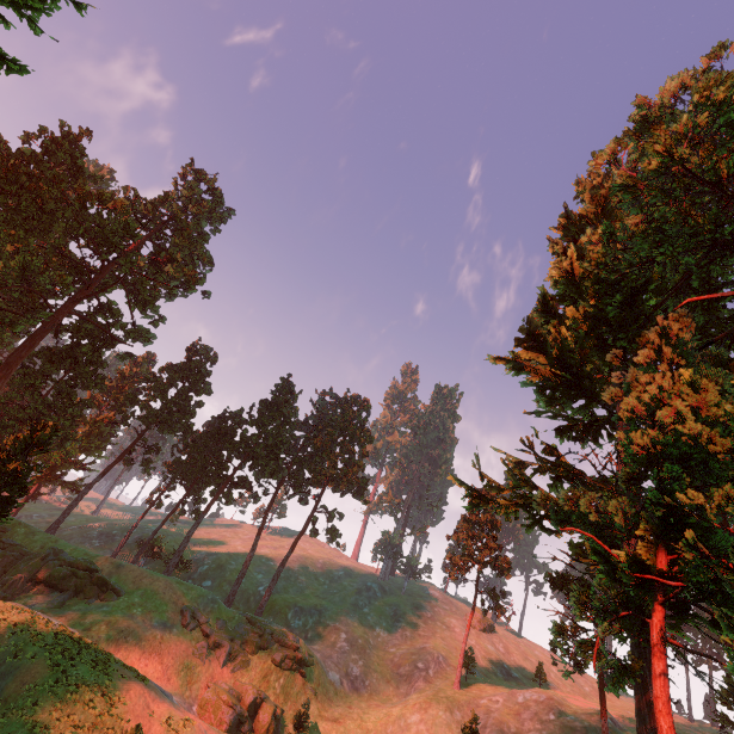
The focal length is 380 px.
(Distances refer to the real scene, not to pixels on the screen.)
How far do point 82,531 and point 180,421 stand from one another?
28.0 meters

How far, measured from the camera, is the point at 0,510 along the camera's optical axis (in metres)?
23.6

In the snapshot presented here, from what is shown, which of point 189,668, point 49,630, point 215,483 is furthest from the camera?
point 215,483

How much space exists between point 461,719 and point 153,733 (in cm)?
3099

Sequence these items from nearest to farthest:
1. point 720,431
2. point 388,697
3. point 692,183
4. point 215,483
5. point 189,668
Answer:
point 720,431 < point 692,183 < point 189,668 < point 388,697 < point 215,483

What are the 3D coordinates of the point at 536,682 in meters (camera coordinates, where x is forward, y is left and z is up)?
(54.71, -24.02, -44.64)

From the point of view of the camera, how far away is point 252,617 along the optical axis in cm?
4316

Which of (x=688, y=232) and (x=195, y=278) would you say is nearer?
(x=688, y=232)

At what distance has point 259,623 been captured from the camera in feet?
139

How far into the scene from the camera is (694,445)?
61.9 ft

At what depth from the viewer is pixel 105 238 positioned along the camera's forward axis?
38.1 metres

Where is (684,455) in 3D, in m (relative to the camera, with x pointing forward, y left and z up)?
(19.01, -15.80, -4.39)

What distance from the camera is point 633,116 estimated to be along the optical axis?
106ft

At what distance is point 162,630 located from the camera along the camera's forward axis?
119 ft

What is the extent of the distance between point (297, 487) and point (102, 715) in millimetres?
34229

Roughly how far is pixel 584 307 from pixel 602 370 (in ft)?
16.8

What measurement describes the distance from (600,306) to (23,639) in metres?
46.6

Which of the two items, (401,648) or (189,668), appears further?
(401,648)

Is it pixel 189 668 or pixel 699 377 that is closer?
pixel 699 377

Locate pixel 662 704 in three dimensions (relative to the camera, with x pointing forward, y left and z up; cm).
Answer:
(1495, -1147, -1308)

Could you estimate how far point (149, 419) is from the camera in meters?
50.0

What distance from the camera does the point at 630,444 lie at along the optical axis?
18.7 m

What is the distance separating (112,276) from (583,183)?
61436 mm
